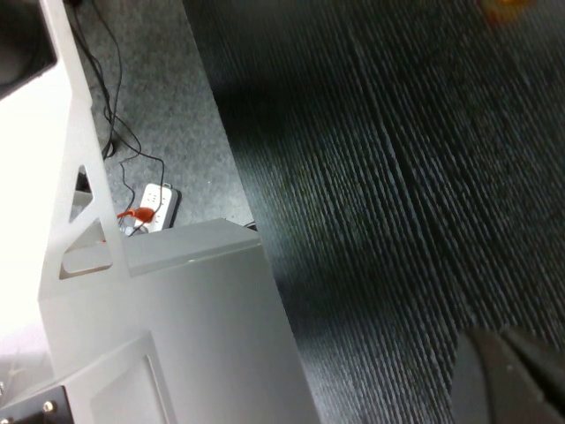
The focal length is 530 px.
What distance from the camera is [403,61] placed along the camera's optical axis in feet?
1.378

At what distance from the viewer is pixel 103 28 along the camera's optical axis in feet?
4.642

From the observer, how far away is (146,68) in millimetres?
1350

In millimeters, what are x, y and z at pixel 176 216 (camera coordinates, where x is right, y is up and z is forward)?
(-239, 4, 1280)

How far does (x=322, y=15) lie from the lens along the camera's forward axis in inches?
17.77

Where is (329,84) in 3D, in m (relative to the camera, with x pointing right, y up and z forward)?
(0.045, 0.111, 0.443)

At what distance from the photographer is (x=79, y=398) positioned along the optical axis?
42.0cm

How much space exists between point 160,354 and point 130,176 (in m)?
0.783

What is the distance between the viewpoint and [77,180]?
51.5 cm

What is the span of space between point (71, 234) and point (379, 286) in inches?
12.00

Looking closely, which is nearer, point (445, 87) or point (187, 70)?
point (445, 87)

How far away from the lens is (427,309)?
402 millimetres

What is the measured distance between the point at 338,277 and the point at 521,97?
189 mm

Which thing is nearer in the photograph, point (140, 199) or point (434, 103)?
point (434, 103)

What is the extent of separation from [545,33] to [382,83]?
11.8 centimetres

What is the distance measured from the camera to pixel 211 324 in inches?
30.10

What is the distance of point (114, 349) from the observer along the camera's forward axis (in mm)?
572

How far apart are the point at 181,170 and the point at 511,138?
3.251ft

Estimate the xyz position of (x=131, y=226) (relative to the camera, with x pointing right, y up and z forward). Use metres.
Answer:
(-0.347, -0.019, 1.291)

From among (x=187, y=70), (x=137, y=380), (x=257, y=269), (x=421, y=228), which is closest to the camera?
(x=421, y=228)

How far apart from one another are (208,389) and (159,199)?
683 millimetres

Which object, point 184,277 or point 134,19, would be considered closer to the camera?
point 184,277

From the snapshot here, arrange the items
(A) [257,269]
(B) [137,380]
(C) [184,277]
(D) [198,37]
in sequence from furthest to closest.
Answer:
(A) [257,269] > (C) [184,277] > (B) [137,380] > (D) [198,37]
